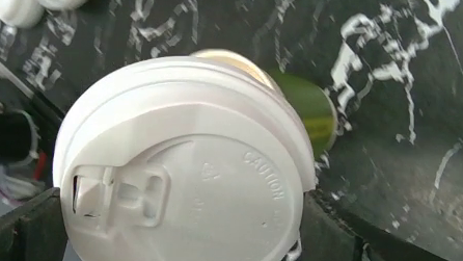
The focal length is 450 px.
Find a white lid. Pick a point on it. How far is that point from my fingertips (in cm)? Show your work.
Where the fingertips would meet: pixel (182, 198), depth ≈ 14.9 cm
White lid: pixel (185, 168), depth ≈ 13.6 cm
Forward = object depth − fingertip depth = 13.6 − 14.9 = -1.3 cm
Right of the fingertips ≈ 0.2 cm
Down from the fingertips ≈ -1.0 cm
Distance = √(forward² + right² + down²) = √((-1.3)² + 0.2² + (-1.0)²) = 1.7 cm
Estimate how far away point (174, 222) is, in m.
0.14
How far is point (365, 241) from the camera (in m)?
0.10
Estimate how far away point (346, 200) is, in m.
0.32
